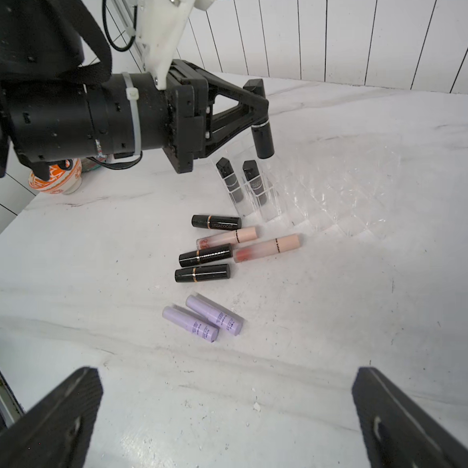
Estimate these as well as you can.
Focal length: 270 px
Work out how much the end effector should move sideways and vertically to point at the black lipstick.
Getting the TCP in line with the black lipstick takes 36 mm to the right and 39 mm up.
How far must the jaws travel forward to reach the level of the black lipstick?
The forward distance from the fingertips along the gripper's axis to the black lipstick is 228 mm.
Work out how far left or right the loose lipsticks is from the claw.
Centering the tool tip on the loose lipsticks calls for a sideways translation of 34 mm to the left.
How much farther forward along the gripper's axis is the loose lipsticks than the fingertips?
Along the gripper's pointing direction, the loose lipsticks lie ahead of the fingertips by 271 mm.
